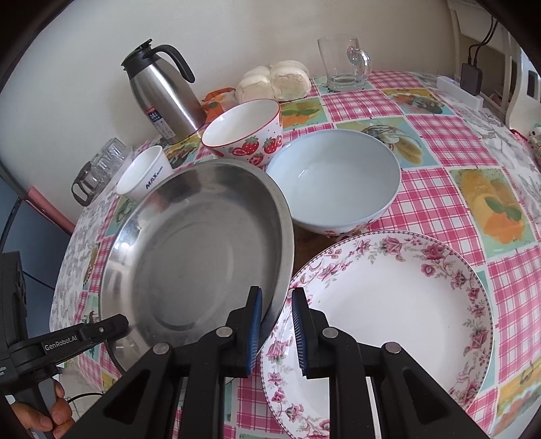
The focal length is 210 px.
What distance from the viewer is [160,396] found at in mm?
43

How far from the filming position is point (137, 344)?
0.496ft

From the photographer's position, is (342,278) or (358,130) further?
(358,130)

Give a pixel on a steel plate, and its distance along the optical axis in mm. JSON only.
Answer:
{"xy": [195, 249], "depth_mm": 196}

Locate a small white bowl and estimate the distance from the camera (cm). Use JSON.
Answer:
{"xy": [145, 176], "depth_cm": 26.7}

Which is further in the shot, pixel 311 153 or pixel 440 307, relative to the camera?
pixel 311 153

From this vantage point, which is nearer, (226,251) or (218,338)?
(218,338)

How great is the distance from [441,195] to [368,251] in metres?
0.118

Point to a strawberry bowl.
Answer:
(243, 135)

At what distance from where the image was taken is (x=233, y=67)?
0.398 m

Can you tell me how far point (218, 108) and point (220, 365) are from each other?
0.460 metres

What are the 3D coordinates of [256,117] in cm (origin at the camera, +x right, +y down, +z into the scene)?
(-2.6, -18.0, 27.1)

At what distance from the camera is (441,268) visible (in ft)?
0.409

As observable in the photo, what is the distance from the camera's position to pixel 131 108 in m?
0.458

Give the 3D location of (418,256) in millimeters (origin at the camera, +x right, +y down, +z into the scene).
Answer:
(115, 15, 137)

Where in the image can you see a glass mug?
(345, 64)

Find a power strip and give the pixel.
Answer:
[459,91]

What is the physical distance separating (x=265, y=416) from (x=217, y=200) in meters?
0.213

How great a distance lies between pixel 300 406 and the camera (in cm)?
11.4

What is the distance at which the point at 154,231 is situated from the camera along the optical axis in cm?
22.5

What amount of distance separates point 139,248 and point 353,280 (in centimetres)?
23.7

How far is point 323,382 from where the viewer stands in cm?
12.7

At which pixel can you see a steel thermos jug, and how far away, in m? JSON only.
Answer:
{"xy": [162, 94], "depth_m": 0.321}
